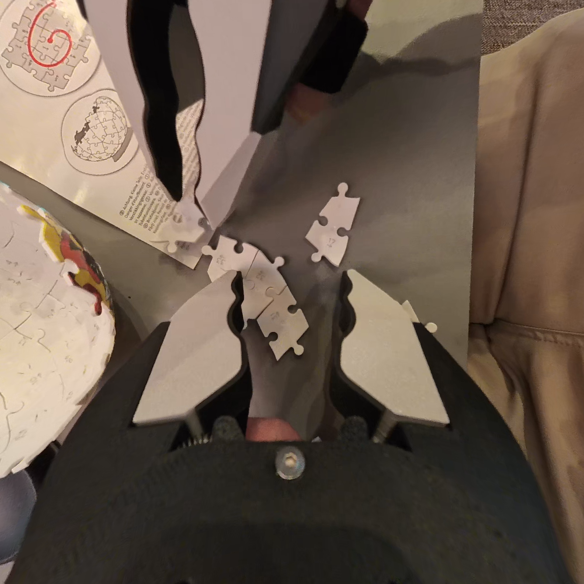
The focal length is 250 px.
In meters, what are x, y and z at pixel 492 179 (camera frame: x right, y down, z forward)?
(0.137, -0.076, 0.167)

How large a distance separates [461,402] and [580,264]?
157mm

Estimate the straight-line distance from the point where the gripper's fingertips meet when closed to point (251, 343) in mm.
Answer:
48

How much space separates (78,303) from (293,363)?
0.133 m

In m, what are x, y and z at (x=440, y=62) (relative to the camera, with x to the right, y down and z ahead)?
(0.085, -0.131, 0.140)

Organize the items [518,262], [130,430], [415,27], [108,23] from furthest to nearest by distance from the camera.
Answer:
[518,262]
[415,27]
[108,23]
[130,430]

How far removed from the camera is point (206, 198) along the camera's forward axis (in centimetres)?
10.7

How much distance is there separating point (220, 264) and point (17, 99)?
0.522 feet

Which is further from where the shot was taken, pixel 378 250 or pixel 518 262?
pixel 518 262

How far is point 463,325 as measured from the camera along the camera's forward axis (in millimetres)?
142

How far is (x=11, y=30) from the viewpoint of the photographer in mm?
147

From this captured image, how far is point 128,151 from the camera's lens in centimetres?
14.7

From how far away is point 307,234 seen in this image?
0.144 metres

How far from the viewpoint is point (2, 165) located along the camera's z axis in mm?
150

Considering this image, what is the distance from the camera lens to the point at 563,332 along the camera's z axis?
15.2cm

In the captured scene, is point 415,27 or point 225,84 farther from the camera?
point 415,27

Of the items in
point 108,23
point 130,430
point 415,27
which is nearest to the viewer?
point 130,430

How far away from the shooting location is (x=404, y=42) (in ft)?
0.460

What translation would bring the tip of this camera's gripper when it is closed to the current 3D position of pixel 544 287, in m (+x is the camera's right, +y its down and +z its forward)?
(0.163, 0.007, 0.016)

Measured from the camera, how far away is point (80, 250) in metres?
0.099

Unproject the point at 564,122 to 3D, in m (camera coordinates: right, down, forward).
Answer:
(0.164, -0.102, 0.147)

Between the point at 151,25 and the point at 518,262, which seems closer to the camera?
the point at 151,25

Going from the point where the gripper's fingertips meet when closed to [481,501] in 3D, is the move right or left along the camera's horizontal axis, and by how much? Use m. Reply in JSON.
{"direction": "right", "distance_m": 0.036}

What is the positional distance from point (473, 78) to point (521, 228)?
0.314 ft

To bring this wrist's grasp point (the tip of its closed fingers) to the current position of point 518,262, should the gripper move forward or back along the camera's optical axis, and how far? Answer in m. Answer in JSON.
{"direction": "forward", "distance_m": 0.024}

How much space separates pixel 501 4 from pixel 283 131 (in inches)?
48.23

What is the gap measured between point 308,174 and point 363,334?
104 millimetres
